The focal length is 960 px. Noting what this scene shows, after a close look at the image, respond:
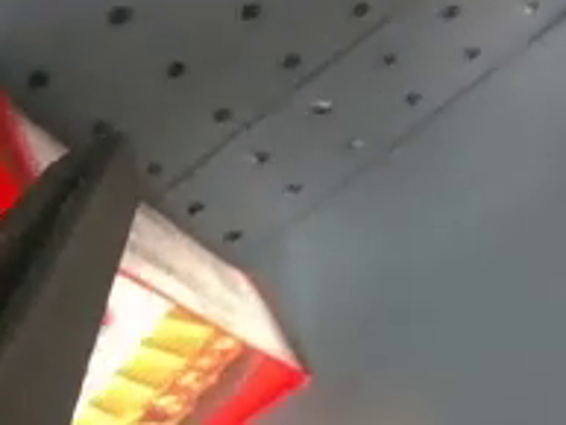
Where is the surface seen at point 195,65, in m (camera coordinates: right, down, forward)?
(-0.020, -0.036, 0.244)

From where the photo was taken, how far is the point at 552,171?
0.295 meters

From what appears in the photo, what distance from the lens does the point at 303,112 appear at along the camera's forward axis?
0.277 meters

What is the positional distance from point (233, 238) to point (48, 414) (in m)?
0.203

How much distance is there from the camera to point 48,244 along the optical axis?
0.352ft

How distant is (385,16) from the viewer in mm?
265

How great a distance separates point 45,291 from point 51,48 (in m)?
0.131

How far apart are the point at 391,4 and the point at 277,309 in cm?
10.5

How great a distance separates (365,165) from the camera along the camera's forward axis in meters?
0.312

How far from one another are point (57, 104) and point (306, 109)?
2.83 inches

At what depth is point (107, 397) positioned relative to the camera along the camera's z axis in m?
0.252

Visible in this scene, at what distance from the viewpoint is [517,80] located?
0.311 metres

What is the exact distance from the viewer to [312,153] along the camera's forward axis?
0.960ft

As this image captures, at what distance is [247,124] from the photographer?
0.884ft

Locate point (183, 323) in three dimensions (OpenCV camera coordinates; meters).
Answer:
(-0.024, 0.028, 0.247)

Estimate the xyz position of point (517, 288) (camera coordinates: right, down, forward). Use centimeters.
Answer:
(7.1, 2.3, 28.4)

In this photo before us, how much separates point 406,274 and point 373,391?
3.8cm
